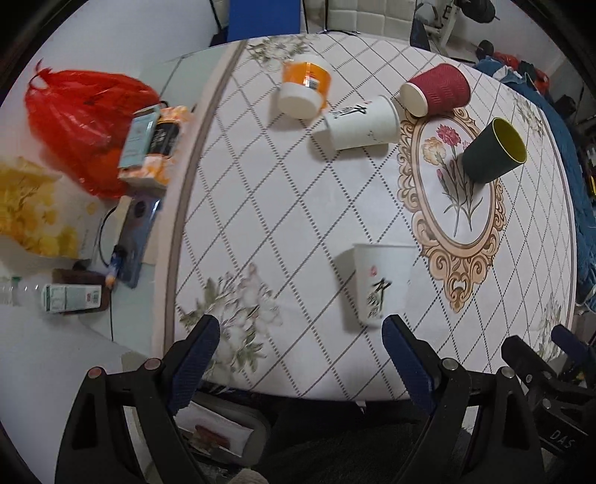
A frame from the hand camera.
Query: Please tell me the depth of pixel (272, 153) as seen from the camera. (in cm) Number only.
Result: 30.5
Query: Which of these is closer to the viewer: pixel (165, 364) or pixel (442, 278)?
Result: pixel (165, 364)
Query: At what distance from the camera does pixel (436, 141) appear in cm? Number only.
Result: 28.4
Query: Judge whether pixel (313, 377) lies more than 50 cm away from the camera.
Result: no
Query: In this picture, how far from the camera is pixel (403, 147) in cm? Number only.
Result: 28.9
